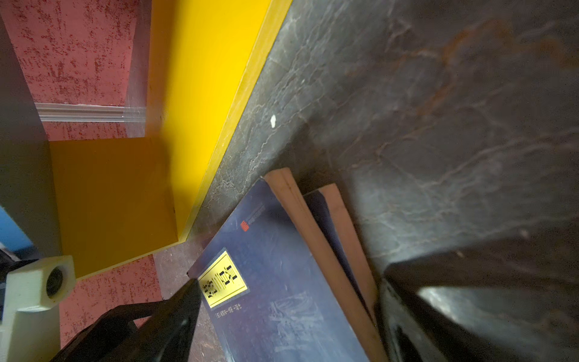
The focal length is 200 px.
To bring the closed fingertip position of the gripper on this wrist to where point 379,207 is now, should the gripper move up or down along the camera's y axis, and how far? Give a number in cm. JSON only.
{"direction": "up", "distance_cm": 3.7}

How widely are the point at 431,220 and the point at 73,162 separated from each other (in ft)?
1.380

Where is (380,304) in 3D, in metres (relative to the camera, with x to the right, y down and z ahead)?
(0.044, 0.056, 0.095)

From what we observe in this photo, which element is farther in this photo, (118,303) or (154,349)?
(118,303)

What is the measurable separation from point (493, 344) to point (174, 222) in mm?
354

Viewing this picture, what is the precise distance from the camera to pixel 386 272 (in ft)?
0.310

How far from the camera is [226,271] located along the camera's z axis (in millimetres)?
162

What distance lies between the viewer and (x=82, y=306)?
53.5 cm

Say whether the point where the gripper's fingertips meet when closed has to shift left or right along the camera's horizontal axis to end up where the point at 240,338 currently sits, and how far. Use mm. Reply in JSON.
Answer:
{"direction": "left", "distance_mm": 36}

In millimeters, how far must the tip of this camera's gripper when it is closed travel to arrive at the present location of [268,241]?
27

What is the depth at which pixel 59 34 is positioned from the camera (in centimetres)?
37.4

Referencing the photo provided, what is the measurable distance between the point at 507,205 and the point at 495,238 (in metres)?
0.011

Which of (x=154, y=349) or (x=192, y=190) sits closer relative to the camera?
(x=154, y=349)

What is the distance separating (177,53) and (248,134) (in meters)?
0.125

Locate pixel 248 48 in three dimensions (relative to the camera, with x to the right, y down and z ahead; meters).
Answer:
(-0.023, -0.073, 0.125)

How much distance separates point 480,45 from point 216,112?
0.156 meters

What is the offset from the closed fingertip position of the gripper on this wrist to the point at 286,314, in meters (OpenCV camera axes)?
(0.001, 0.025, 0.024)

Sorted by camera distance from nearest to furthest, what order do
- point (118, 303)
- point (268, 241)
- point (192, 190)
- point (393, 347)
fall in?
point (393, 347) < point (268, 241) < point (192, 190) < point (118, 303)

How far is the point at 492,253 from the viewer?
0.220ft

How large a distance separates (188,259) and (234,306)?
0.704 ft

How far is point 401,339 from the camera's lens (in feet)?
0.264

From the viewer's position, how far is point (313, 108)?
0.361 feet

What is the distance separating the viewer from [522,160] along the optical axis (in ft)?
0.195

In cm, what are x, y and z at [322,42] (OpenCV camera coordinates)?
(1.8, -6.2, 10.0)

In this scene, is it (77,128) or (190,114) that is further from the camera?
(77,128)

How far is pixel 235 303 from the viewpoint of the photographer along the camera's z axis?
163 mm

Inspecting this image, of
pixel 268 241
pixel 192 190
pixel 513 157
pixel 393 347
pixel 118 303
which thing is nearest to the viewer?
pixel 513 157
